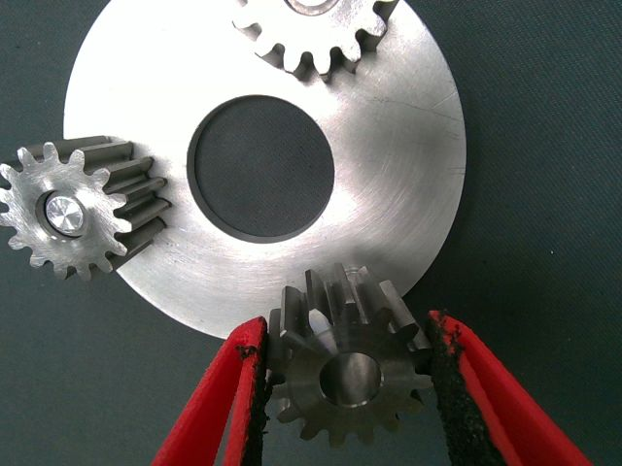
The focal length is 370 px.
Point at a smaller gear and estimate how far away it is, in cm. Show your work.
Pixel: (345, 373)
Edges: (339, 264), (356, 434)
Size in the image = sqrt((356 - 339)**2 + (434 - 264)**2) = 171 px
Real size ~ 4.3 cm
Depth = focal length * real size / size in the image = 370 * 4.3 / 171 = 9.3 cm
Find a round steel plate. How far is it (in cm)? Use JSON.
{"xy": [408, 146], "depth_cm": 12.3}
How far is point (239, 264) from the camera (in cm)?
13.8
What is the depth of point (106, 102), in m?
0.122
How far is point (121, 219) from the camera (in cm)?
10.6
